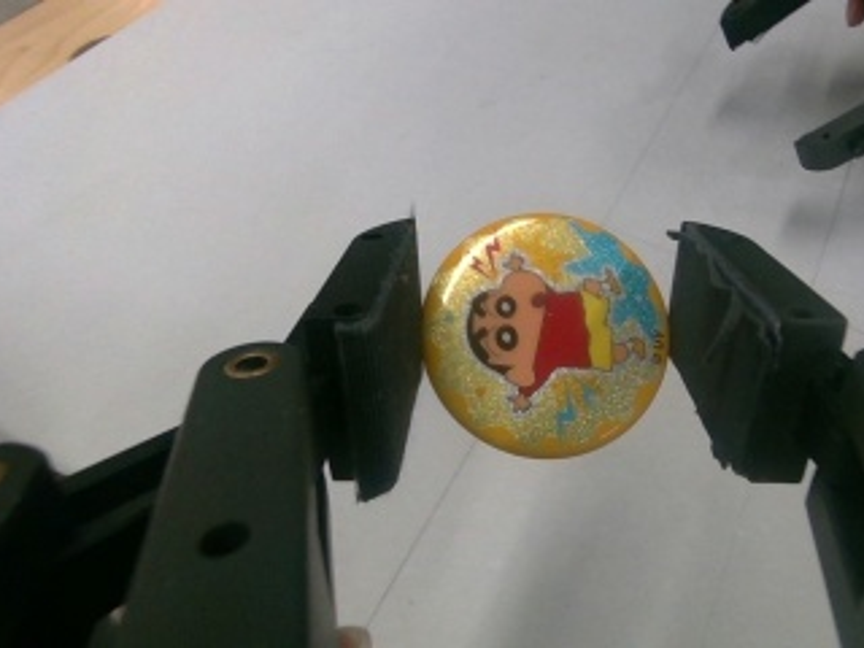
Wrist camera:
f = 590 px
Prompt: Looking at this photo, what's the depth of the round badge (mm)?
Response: 92

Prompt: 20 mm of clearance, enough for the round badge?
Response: No

